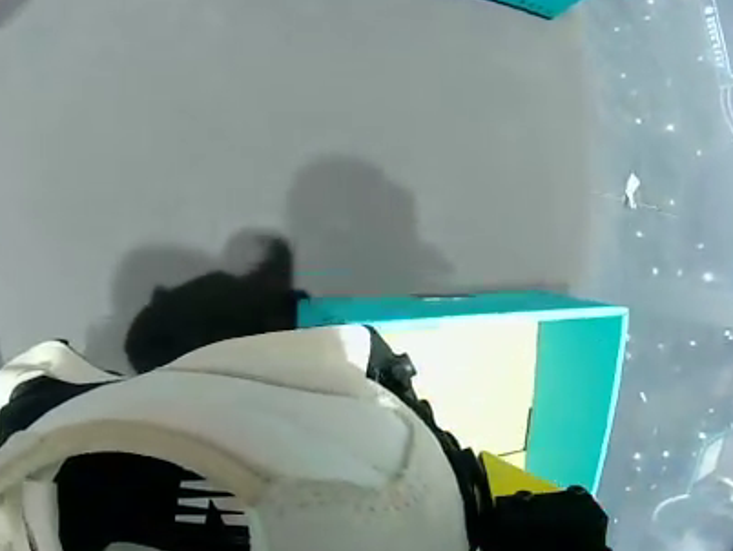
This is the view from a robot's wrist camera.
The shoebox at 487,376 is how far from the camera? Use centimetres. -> around 42.9 cm
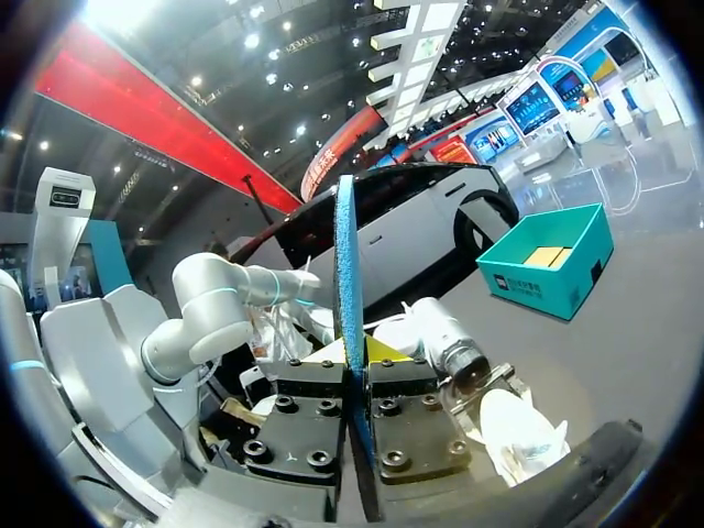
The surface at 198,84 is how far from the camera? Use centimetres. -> around 307.4 cm
